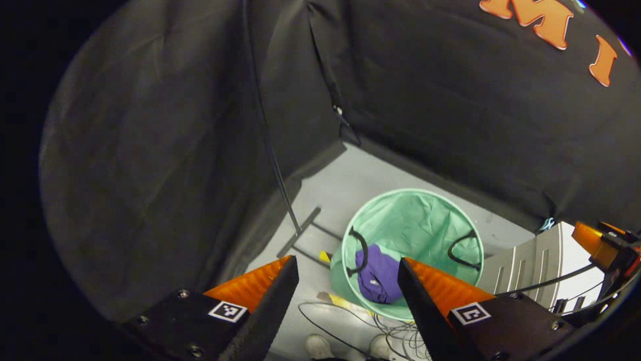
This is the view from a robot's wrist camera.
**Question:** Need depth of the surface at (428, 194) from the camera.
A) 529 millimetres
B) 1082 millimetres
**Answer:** A

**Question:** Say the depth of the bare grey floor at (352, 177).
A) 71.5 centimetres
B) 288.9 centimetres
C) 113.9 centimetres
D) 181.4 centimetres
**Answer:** C

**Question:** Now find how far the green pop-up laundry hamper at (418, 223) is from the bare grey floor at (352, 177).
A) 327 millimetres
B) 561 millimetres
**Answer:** B

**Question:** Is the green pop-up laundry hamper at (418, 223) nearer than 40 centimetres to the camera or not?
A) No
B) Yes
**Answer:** A

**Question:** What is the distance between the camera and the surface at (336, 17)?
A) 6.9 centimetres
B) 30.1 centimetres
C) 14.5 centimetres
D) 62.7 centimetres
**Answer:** D

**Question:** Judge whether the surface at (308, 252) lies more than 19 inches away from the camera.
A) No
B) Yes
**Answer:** B

